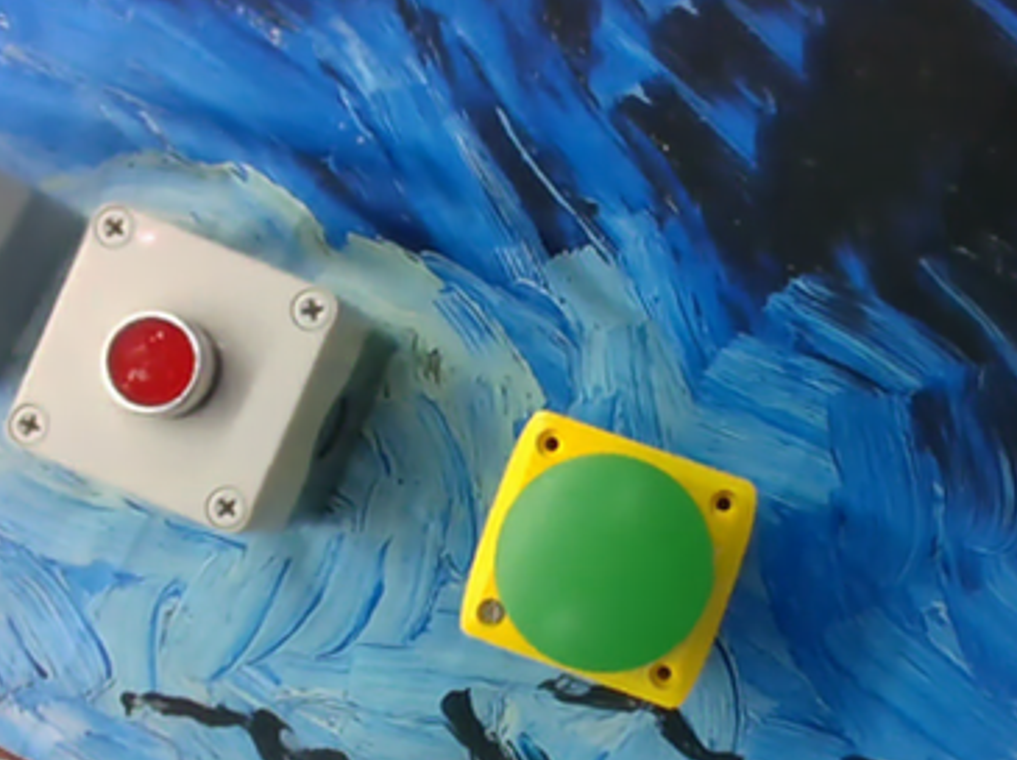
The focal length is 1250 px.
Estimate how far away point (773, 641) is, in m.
0.42
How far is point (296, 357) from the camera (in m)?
0.35
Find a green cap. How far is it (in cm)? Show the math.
Position in the image: (603, 547)
Opposite edges: (604, 455), (604, 672)
Size in pixels = 672 − 455 = 217 px
Physical size ≈ 5.9 cm
Distance = focal length × physical size / size in pixels = 1250 × 5.9 / 217 = 34.0 cm
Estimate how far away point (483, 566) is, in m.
0.36
